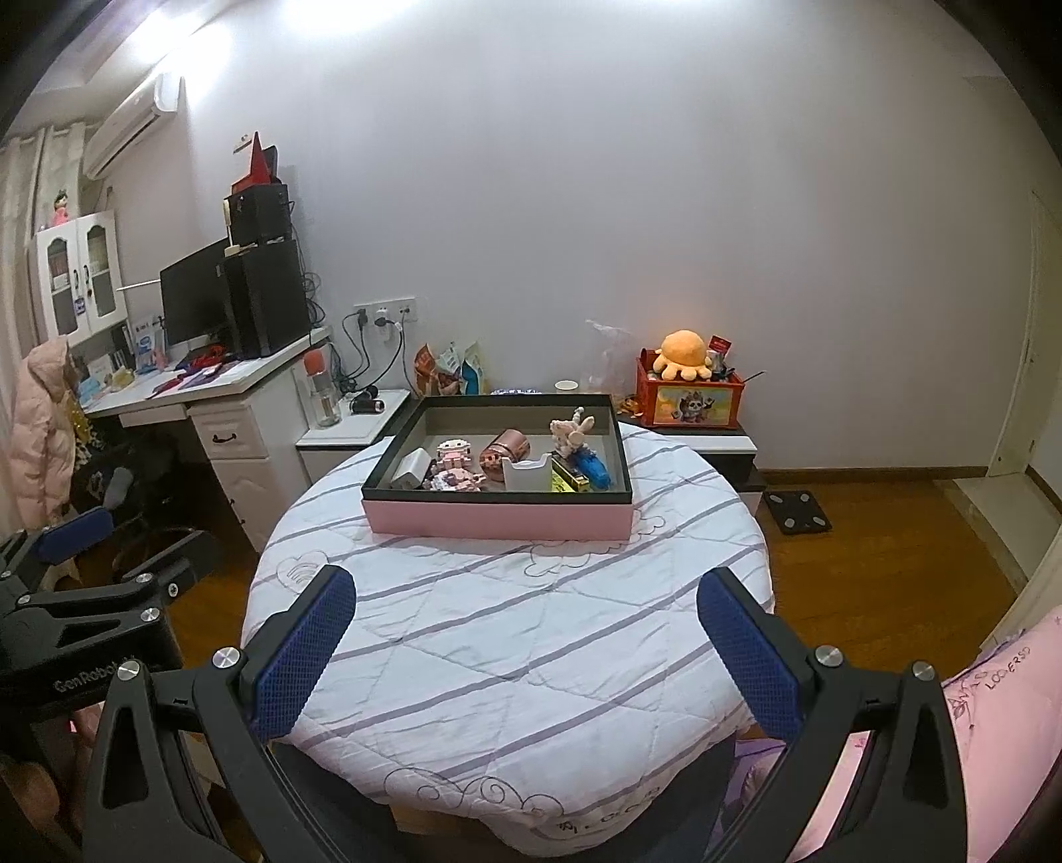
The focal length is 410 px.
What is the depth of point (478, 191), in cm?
113.2
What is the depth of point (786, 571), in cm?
117.2
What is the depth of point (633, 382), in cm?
141.2
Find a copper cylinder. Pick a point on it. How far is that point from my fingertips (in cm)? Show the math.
Where the fingertips would meet: pixel (527, 567), depth ≈ 12.9 cm
Copper cylinder: pixel (510, 445), depth ≈ 49.8 cm
Ahead = object depth - fingertip depth = 49.8 - 12.9 = 36.9 cm
Right of the fingertips ≈ -1.7 cm
Down from the fingertips ≈ -4.9 cm
Total distance = sqrt(ahead^2 + right^2 + down^2) = sqrt(36.9^2 + (-1.7)^2 + (-4.9)^2) = 37.3 cm
